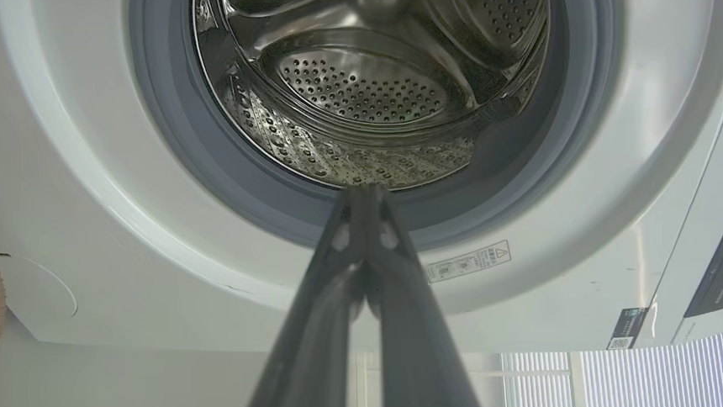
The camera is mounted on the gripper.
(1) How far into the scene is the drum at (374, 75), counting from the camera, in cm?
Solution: 69.6 cm
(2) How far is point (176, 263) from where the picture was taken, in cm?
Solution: 40.6 cm
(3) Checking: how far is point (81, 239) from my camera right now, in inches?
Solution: 15.7 in
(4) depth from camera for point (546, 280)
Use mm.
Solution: 377 mm
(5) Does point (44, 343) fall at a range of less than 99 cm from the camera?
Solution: yes
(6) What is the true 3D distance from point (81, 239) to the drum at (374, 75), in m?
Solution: 0.486 m
